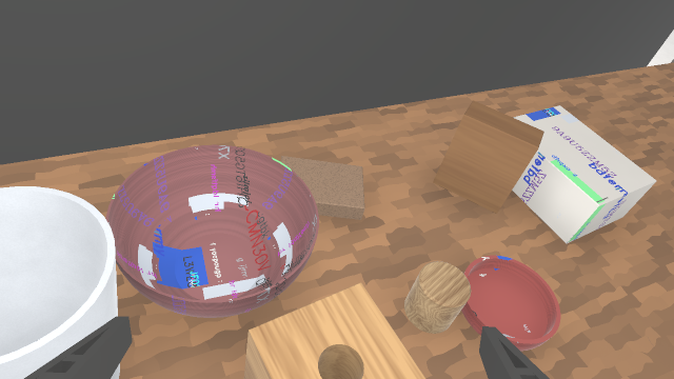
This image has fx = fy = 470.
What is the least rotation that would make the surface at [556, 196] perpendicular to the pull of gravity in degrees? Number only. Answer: 90
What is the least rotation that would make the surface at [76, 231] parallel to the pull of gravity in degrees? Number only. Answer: 7
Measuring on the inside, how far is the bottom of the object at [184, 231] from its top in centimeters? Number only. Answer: 5.8
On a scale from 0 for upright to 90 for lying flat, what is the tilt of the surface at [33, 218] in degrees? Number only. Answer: 7
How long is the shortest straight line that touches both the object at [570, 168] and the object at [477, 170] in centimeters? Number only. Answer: 1.5
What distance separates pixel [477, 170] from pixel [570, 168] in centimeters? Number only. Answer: 8.1
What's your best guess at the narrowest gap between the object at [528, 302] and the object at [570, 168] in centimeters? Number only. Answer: 6.8
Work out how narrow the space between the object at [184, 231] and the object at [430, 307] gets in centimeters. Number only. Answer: 7.5
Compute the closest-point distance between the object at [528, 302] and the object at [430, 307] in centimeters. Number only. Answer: 0.7
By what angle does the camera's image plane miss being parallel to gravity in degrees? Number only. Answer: 45
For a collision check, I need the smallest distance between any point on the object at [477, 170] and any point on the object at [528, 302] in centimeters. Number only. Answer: 6.1
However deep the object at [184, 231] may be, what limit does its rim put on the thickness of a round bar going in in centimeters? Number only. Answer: 12.5
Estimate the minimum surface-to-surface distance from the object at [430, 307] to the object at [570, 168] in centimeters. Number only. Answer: 14.3
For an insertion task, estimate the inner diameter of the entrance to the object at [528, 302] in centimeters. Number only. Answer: 6.8
